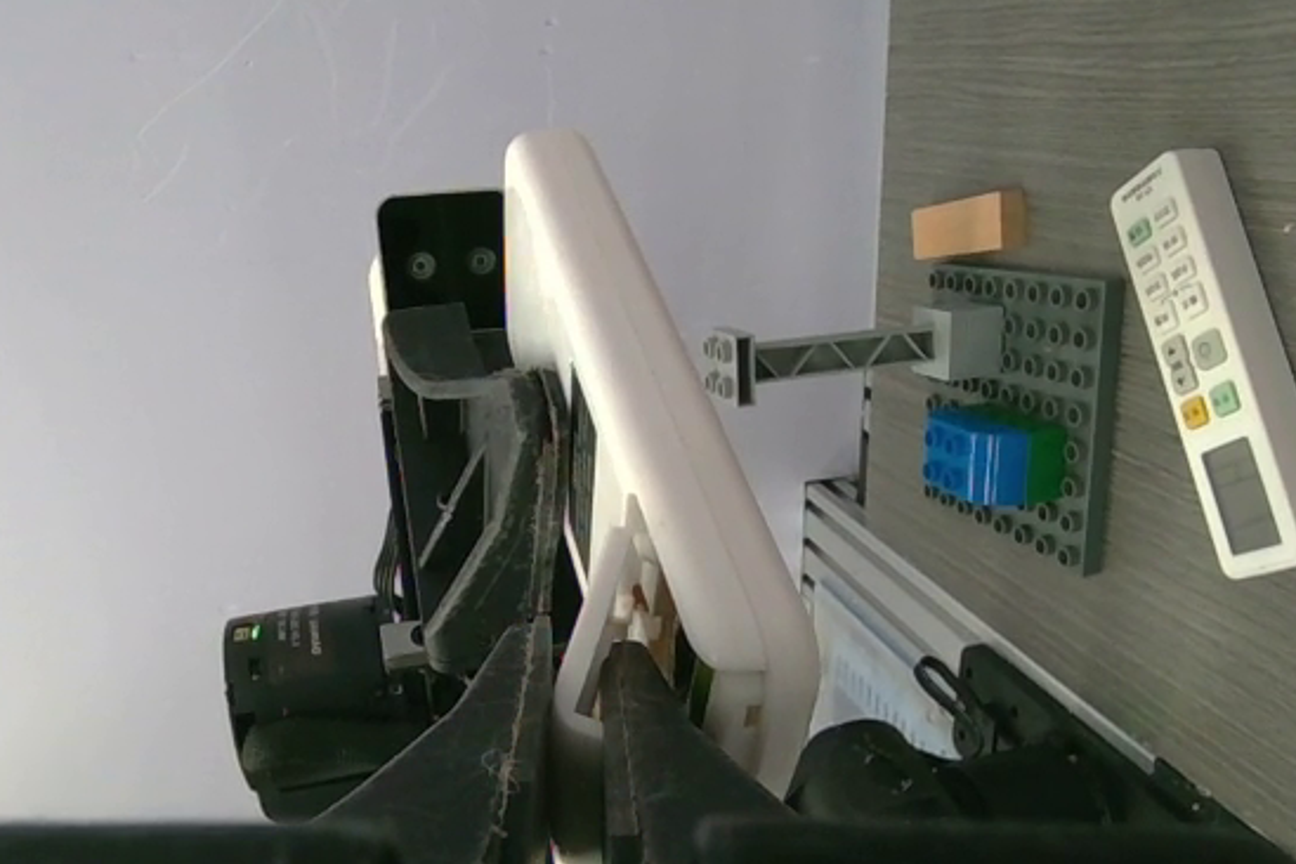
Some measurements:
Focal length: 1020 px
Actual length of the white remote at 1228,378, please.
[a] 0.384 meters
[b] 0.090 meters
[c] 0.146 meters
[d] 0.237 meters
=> c
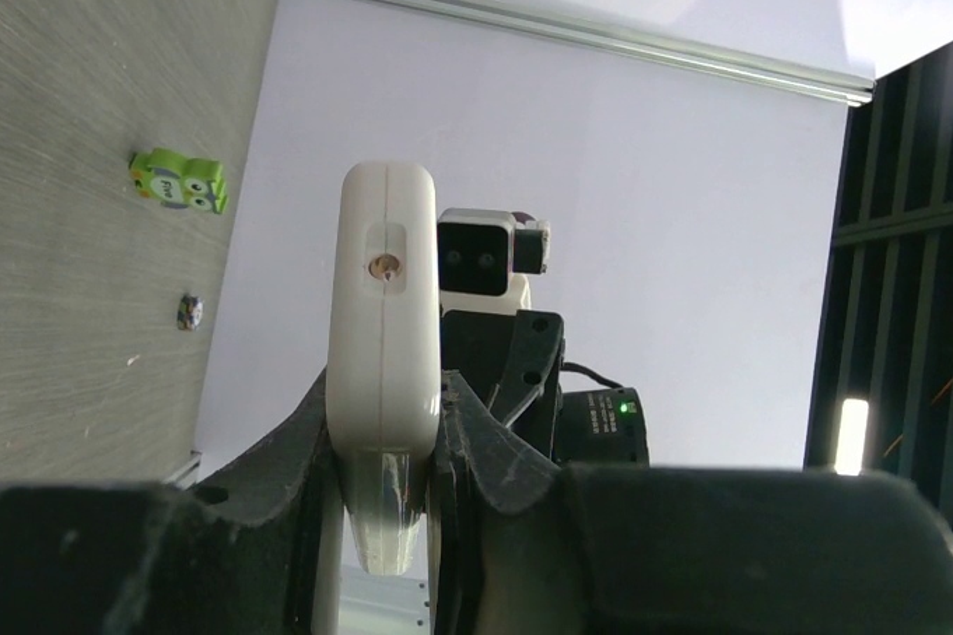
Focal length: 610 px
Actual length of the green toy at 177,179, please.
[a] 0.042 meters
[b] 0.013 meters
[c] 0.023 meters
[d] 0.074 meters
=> d
